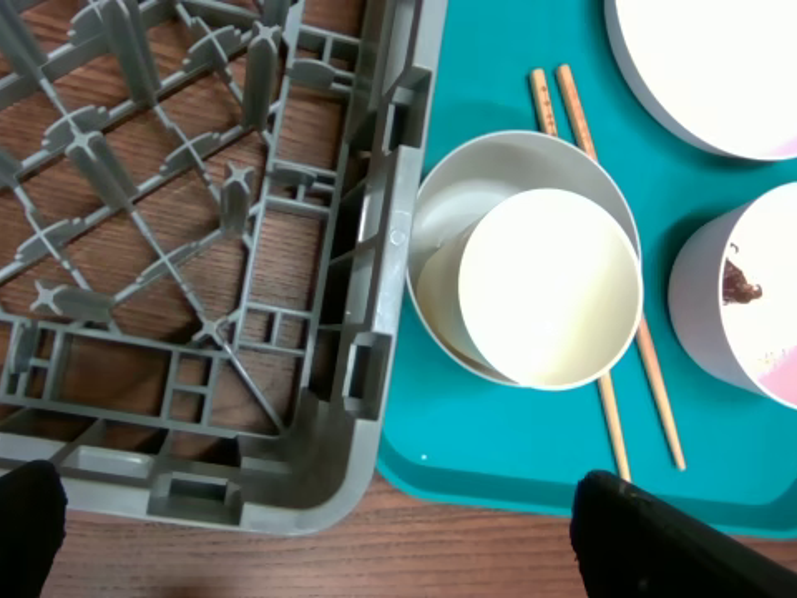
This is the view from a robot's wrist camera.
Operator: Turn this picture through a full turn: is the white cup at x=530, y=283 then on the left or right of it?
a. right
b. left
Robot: a
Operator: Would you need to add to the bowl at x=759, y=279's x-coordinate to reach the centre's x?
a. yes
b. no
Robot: b
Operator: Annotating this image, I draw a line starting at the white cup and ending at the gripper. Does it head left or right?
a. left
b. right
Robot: a
